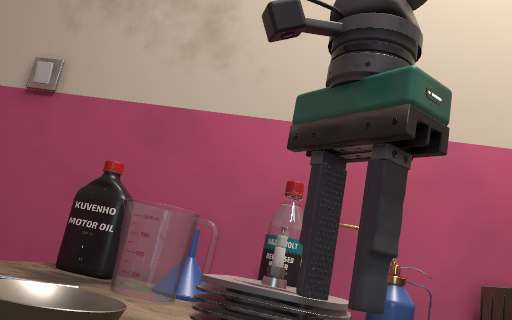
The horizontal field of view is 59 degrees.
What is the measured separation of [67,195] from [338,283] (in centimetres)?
65.1

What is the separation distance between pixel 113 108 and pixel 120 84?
0.06 m

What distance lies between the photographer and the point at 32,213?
1063 millimetres

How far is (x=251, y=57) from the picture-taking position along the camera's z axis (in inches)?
41.45

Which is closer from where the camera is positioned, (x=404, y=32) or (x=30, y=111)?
(x=404, y=32)

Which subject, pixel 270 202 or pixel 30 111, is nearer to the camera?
pixel 270 202

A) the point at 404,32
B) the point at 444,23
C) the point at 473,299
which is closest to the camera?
the point at 404,32

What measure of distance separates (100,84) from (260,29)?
1.376 feet

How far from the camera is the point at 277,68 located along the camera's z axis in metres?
1.03

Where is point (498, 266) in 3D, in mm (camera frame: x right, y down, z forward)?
(455, 200, 841)

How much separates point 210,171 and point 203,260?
0.19 m

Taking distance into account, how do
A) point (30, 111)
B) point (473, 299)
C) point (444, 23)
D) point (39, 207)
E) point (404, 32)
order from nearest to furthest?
point (404, 32) < point (473, 299) < point (444, 23) < point (39, 207) < point (30, 111)

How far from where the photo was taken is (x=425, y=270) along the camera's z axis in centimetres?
86.4

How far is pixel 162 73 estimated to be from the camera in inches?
42.89

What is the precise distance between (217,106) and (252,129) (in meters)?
0.10

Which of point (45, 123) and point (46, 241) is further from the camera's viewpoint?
point (45, 123)

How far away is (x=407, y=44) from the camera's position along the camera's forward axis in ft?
1.04

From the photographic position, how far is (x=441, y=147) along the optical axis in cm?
29.2

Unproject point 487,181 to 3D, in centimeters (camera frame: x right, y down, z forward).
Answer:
(45.6, 4.2, 88.3)

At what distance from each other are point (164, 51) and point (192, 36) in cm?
7.8

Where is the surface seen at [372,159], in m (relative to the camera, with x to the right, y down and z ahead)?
(0.077, 0.000, 0.297)

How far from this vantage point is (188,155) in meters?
1.02

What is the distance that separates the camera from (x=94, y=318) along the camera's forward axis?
37.3 centimetres
